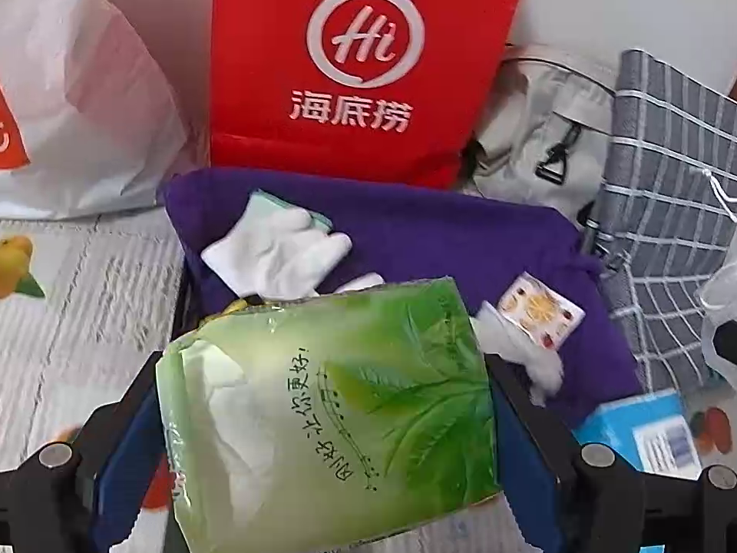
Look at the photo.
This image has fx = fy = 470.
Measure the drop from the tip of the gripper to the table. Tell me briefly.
The drop is 16.4 centimeters.
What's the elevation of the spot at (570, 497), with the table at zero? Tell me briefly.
Its height is 21.3 centimeters.
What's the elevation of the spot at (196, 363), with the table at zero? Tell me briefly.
It's 19.2 centimeters up.
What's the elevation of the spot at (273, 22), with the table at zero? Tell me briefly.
It's 15.3 centimeters up.
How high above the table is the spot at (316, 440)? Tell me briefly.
It's 19.0 centimeters up.
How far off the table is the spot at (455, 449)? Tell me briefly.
It's 19.1 centimeters up.
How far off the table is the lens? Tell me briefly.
The camera is at 28.1 centimeters.
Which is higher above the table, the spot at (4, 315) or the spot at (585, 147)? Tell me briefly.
The spot at (585, 147) is higher.
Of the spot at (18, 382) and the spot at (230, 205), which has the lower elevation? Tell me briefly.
The spot at (18, 382) is lower.
